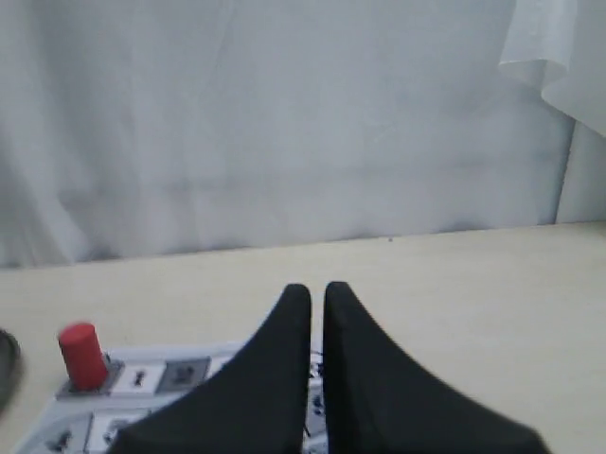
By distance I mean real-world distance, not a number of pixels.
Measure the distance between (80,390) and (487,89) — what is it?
2.105 ft

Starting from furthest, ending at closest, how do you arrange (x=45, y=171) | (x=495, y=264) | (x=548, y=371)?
(x=45, y=171)
(x=495, y=264)
(x=548, y=371)

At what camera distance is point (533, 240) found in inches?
27.71

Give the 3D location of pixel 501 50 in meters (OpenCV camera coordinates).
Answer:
(0.281, -0.221, 0.663)

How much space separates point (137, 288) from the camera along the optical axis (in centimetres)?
66.3

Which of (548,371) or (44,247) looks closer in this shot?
(548,371)

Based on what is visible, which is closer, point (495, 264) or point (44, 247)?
point (495, 264)

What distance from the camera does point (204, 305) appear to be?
60.4cm

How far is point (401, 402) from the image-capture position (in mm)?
65

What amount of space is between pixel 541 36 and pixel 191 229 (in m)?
0.58

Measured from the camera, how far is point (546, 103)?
692 millimetres

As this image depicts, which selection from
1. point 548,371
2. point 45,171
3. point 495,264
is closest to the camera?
point 548,371

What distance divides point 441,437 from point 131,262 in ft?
2.47

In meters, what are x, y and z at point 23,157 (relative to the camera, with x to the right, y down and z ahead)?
(-0.408, -0.073, 0.690)

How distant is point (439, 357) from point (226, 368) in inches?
17.36

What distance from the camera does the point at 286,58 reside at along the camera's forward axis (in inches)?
25.74

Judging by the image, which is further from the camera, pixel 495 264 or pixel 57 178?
pixel 57 178

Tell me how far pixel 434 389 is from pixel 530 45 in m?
0.70

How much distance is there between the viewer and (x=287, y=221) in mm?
743

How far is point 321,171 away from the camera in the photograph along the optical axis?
0.72 metres

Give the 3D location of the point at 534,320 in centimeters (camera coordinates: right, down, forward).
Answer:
(25.5, 12.4, 51.7)

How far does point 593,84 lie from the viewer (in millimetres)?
652

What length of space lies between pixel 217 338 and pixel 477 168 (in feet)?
1.52
